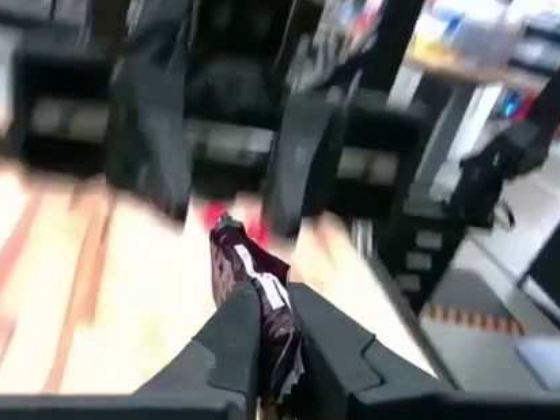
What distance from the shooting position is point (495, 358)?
6.504 feet

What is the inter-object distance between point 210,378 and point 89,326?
32.2 cm

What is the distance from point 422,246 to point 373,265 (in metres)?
0.218

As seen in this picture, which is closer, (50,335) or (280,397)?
(280,397)

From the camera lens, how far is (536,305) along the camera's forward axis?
2.543 meters

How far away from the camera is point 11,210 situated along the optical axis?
0.447 meters

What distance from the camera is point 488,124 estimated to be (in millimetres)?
2540

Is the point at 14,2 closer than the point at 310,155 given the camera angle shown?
No

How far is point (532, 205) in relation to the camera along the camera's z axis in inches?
126.05

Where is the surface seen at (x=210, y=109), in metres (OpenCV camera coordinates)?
(-0.032, -0.045, 0.199)

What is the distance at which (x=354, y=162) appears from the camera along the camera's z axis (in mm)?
221

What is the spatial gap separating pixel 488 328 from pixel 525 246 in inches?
41.25

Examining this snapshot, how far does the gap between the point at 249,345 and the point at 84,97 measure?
6.06 inches

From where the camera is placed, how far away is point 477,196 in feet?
2.401

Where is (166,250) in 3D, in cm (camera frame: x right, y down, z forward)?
(-12.3, 4.4, 46.5)

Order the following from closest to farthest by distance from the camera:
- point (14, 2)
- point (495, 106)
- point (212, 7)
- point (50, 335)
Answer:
point (212, 7)
point (50, 335)
point (14, 2)
point (495, 106)

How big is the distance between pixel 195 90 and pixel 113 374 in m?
0.223

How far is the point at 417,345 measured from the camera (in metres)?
0.441

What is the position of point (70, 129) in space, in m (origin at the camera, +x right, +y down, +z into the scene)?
(-0.091, -0.035, 0.183)

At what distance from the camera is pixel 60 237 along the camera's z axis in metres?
0.431

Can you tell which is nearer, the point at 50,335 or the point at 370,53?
the point at 50,335

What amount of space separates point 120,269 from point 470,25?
1.921 metres

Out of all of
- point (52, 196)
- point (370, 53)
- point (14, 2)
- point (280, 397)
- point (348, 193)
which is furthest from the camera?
point (14, 2)
